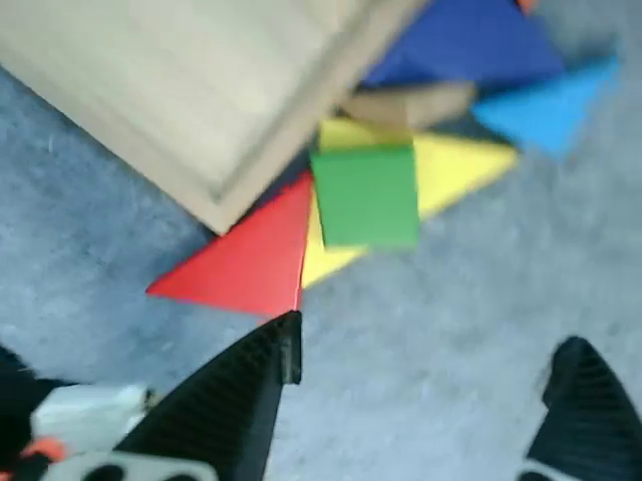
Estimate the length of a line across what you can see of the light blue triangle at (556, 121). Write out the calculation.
Physical span ≈ 2.3 cm
Edges: (543, 83), (566, 148)
Apparent span = sqrt((566 - 543)^2 + (148 - 83)^2) = 69 px
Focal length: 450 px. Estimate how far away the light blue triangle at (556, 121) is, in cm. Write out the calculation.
Distance = focal length * physical span / apparent span = 450 * 2.3 / 69 = 15.0 cm
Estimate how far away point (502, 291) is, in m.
0.19
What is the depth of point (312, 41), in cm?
15.0
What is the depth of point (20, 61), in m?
0.15
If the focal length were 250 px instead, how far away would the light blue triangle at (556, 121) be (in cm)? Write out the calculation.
Distance = focal length * physical span / apparent span = 250 * 2.3 / 69 = 8.3 cm
